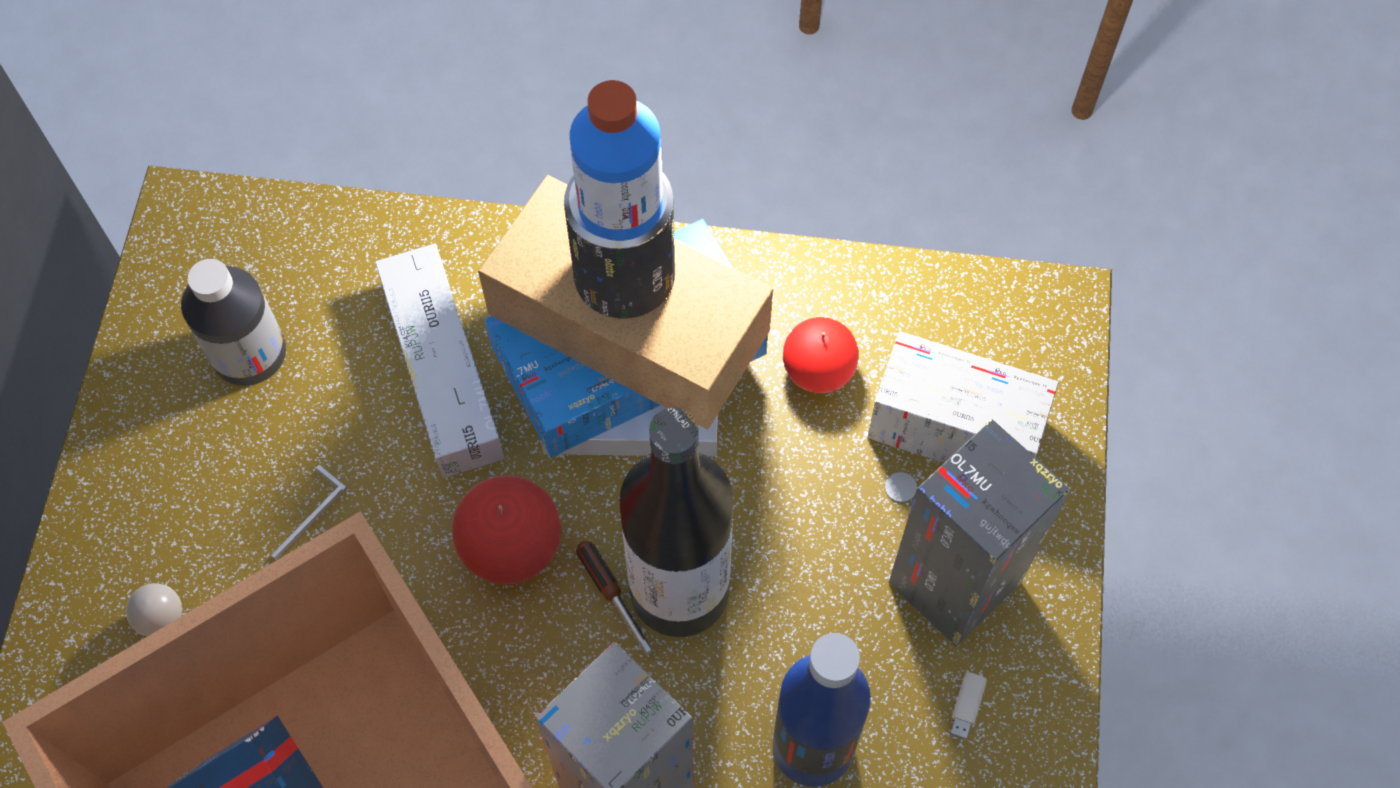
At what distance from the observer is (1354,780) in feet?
6.209

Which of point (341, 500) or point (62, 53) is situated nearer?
point (341, 500)

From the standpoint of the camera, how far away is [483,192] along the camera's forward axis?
7.256ft

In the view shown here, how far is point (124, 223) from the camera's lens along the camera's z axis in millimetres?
2193

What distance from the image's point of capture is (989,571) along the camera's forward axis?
1.140m

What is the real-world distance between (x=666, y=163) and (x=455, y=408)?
960 mm

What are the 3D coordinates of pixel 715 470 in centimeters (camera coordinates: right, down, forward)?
(1.0, 5.0, 113.2)

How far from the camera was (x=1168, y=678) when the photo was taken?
1941 millimetres

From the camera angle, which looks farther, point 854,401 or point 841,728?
point 854,401

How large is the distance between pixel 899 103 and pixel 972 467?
120.4cm

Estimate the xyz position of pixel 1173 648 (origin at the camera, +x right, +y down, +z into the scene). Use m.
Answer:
(0.537, 0.289, 1.956)

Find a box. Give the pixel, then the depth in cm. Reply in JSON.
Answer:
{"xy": [439, 361], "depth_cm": 135.0}

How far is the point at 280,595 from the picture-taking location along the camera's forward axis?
3.821 feet

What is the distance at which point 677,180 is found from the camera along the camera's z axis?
7.280 ft

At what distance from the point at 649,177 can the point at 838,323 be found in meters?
0.313

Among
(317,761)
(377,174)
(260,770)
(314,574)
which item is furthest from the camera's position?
(377,174)

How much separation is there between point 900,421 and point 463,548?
1.129ft

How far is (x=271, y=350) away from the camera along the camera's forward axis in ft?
4.484
